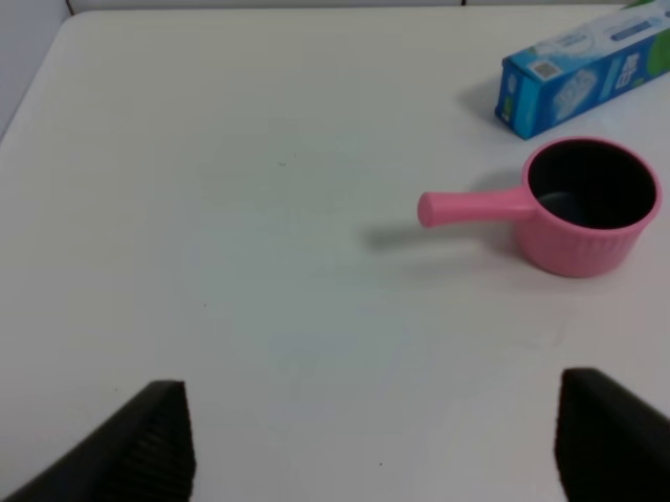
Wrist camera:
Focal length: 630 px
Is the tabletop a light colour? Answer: Yes, it is.
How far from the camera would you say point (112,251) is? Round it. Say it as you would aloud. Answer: Eighteen inches
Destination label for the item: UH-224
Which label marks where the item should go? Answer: The item should go to UH-224.
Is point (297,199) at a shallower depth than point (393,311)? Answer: No
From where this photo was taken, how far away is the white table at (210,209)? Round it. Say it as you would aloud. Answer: Nineteen inches
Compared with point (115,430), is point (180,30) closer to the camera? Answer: No
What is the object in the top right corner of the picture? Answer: It is a blue box with printing on it.
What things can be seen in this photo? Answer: A pan, a box, a table and gripper fingers
